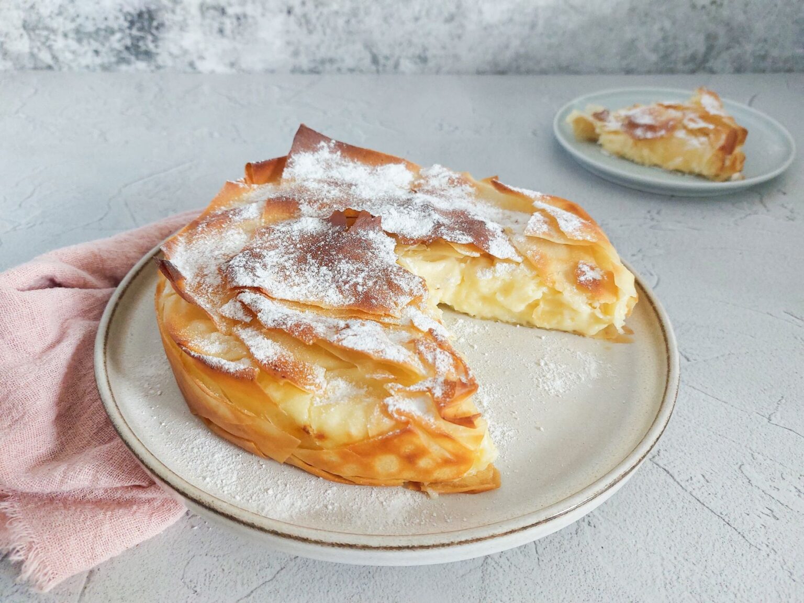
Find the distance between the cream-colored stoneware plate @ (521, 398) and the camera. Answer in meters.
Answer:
0.510 meters
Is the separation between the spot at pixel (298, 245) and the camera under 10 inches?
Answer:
no
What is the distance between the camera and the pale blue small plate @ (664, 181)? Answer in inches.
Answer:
28.3 inches
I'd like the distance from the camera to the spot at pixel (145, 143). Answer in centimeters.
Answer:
82.1 centimeters
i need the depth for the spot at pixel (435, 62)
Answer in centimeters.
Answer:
98.2 centimeters
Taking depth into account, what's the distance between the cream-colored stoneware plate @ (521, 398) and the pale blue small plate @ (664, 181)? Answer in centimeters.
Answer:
27.6 centimeters
